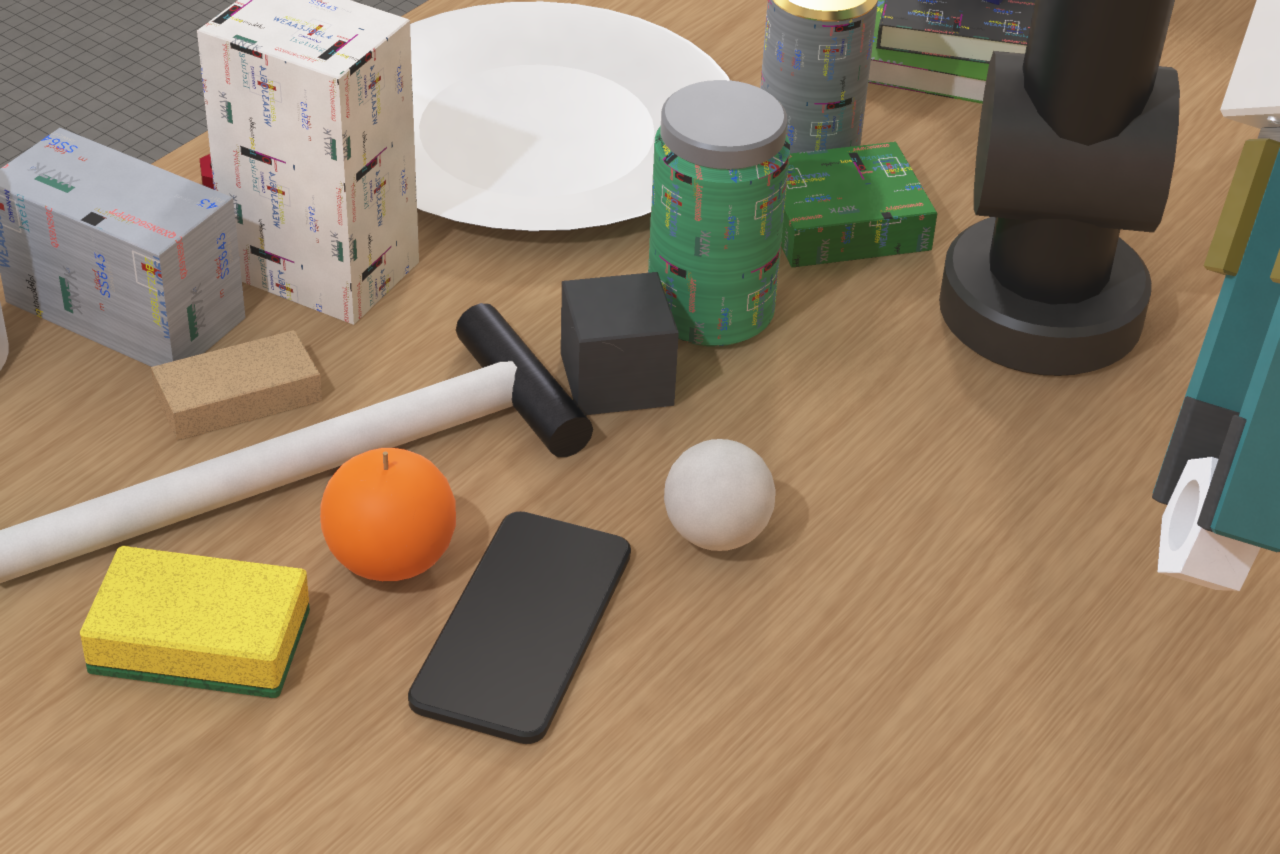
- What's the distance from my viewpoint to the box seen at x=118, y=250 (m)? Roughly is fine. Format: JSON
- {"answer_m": 1.2}
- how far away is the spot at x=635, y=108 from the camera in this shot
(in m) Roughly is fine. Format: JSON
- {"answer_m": 1.5}
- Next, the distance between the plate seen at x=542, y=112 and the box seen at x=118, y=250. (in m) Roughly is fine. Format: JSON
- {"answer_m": 0.3}
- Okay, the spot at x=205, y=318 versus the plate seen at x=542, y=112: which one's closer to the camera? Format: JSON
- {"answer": "spot at x=205, y=318"}
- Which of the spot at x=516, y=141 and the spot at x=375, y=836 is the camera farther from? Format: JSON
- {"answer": "spot at x=516, y=141"}
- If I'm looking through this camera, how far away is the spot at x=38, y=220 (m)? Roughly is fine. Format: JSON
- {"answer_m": 1.2}
